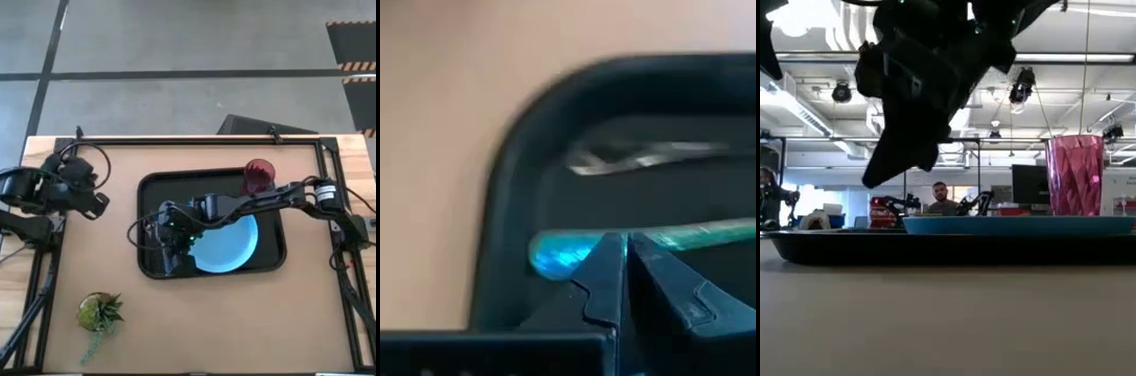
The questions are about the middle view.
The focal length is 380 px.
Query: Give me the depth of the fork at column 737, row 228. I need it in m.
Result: about 0.174 metres
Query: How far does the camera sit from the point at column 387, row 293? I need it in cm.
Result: about 20.2 centimetres
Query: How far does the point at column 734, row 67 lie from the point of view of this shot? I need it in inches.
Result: about 6.8 inches
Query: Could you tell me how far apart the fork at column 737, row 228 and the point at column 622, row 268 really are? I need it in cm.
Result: about 11.4 centimetres
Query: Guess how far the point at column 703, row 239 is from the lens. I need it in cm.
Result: about 17.6 centimetres
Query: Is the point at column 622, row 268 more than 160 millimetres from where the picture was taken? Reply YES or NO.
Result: NO
